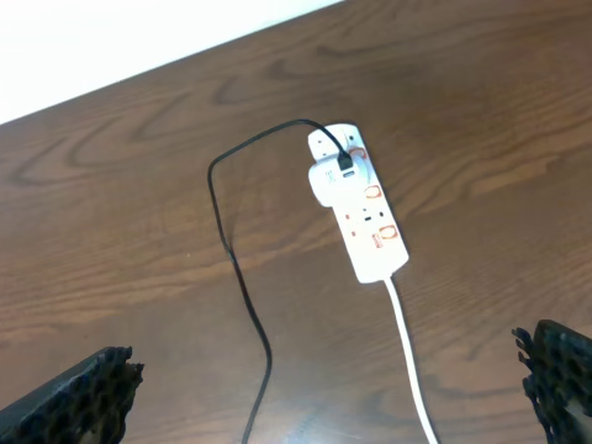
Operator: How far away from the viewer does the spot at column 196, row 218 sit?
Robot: Roughly 54.6 centimetres from the viewpoint.
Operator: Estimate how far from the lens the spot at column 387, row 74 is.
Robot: 54.9 centimetres from the camera.
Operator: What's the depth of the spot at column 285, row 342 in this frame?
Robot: About 48.3 centimetres from the camera.
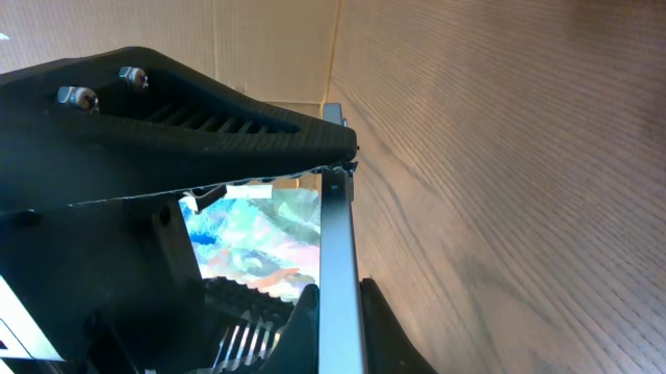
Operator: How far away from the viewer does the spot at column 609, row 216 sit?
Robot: Roughly 17.6 centimetres from the viewpoint.
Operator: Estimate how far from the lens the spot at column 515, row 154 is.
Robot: 23.5 centimetres from the camera.
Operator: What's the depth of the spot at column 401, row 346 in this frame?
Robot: About 6.5 centimetres from the camera.
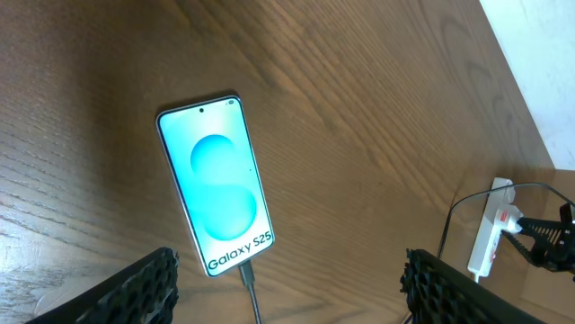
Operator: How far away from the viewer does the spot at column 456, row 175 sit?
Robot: Roughly 51.2 centimetres from the viewpoint.
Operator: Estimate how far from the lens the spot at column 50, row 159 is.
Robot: 18.2 centimetres from the camera.
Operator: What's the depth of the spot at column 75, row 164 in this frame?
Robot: About 19.0 centimetres from the camera.
